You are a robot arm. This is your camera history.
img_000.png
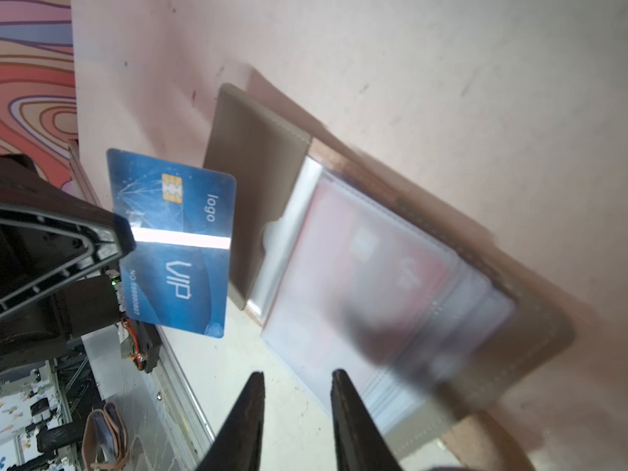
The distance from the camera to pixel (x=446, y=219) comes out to 3.5 inches.
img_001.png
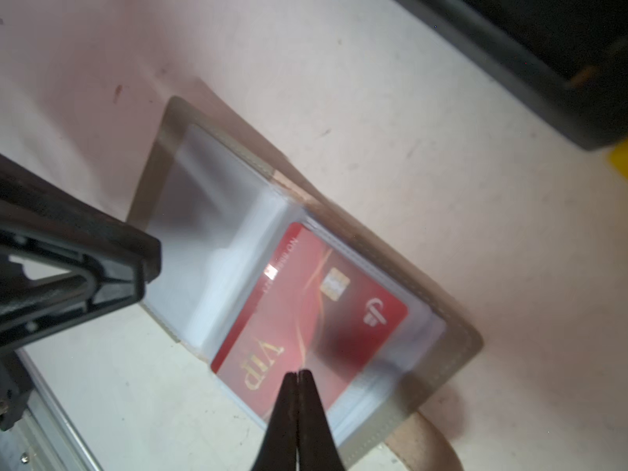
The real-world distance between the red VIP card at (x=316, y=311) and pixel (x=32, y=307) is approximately 3.7 inches.
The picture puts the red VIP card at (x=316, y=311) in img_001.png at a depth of 4.2 inches.
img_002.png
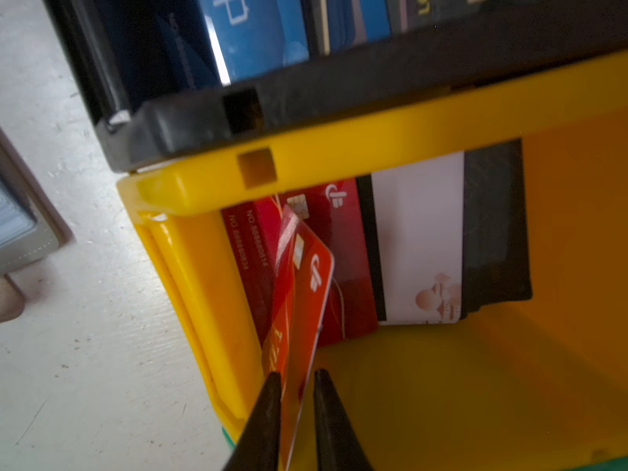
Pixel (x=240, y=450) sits 2.4 inches from the camera.
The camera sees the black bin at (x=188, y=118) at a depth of 1.9 inches.
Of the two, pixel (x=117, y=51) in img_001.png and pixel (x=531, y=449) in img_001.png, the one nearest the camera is pixel (x=531, y=449) in img_001.png.
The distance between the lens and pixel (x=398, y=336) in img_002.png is 5.8 inches.
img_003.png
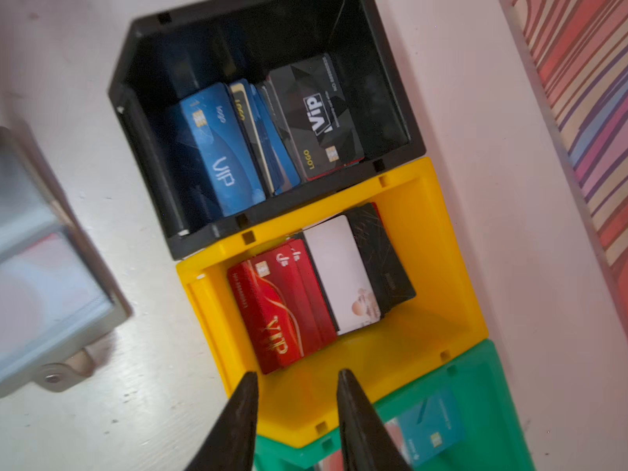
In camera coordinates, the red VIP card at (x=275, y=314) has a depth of 8.4 inches.
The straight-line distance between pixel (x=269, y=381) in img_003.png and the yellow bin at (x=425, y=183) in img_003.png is 7.0 inches.
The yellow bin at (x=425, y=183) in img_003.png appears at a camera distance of 6.7 inches.
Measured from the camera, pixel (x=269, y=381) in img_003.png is 8.2 inches away.
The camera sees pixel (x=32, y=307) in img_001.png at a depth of 3.1 inches.
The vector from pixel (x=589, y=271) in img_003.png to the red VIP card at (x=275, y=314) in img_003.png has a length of 13.3 inches.
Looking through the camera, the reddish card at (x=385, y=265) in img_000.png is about 3.7 inches away.
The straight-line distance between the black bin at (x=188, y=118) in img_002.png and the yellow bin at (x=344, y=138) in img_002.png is 1.1 inches.
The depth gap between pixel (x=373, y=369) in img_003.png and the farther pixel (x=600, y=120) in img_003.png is 4.4 inches.
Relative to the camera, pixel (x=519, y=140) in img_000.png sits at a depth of 2.9 inches.
